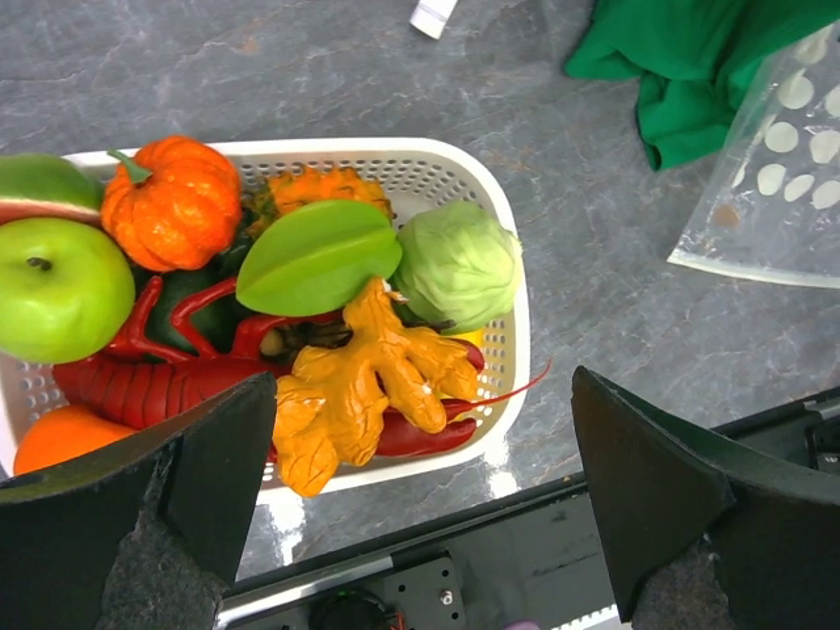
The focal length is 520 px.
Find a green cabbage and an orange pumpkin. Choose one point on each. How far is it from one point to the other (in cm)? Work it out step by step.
Green cabbage: at (457, 267), depth: about 31.5 cm
Orange pumpkin: at (171, 204), depth: about 28.2 cm
Difference in the image plane: about 16.3 cm
Depth difference = 31.5 - 28.2 = 3.3 cm
Total distance = sqrt(difference in the image plane^2 + depth difference^2) = sqrt(16.3^2 + 3.3^2) = 16.6 cm
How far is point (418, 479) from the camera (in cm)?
45.9
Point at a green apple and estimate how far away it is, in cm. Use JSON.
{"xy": [53, 289], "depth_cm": 26.1}
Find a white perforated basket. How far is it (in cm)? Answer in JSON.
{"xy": [433, 171], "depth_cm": 40.0}
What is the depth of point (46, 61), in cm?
39.8
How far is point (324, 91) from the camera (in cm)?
44.5
